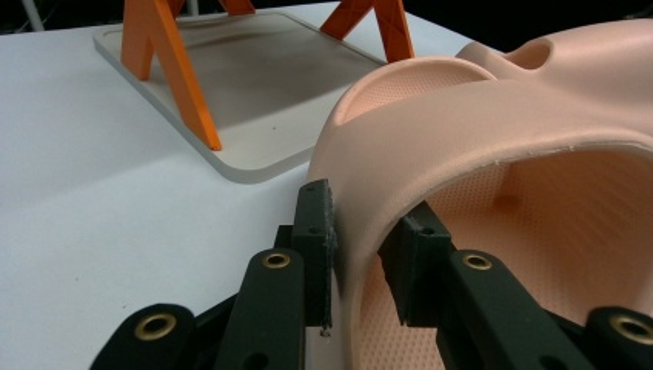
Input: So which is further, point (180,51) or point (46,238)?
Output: For point (180,51) versus point (46,238), the deeper object is point (180,51).
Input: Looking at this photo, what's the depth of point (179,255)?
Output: In camera coordinates, point (179,255) has a depth of 17.0 centimetres.
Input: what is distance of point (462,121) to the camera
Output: Point (462,121) has a depth from the camera of 8.9 centimetres.
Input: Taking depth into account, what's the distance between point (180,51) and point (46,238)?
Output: Measured point to point, point (180,51) and point (46,238) are 12.3 centimetres apart.
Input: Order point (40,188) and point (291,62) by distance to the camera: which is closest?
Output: Comparing how far point (40,188) and point (291,62) are from the camera, the nearer is point (40,188).
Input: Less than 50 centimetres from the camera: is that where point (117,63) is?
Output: yes
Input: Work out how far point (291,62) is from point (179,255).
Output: Point (179,255) lies at a distance from point (291,62) of about 23.9 centimetres.
